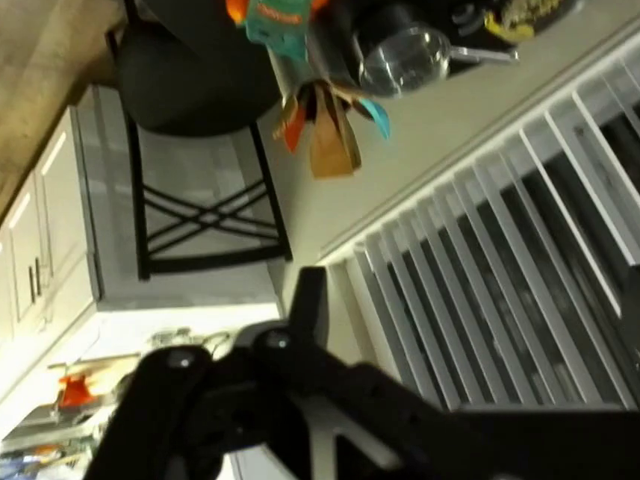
**Where along the depth axis is the black chair located at 202,222, counting from the camera? I need it in m. Just the number.**
1.74

**Depth check: is pixel 120,422 in front of pixel 201,290 from the camera's point of view? Answer yes or no.**
yes

**How far is pixel 244,216 from me, looking through this camera? I need it in m. Just the number.**
1.77

**How far is pixel 244,216 from the black chair located at 202,222? I need it in m. Just the number.**
0.13

**Is it the case that pixel 451,465 lies farther from the camera than pixel 103,68? Answer yes or no.**
no

**Tell me the distance from the viewpoint to pixel 125,284. I need it in m. Just the number.**
1.69

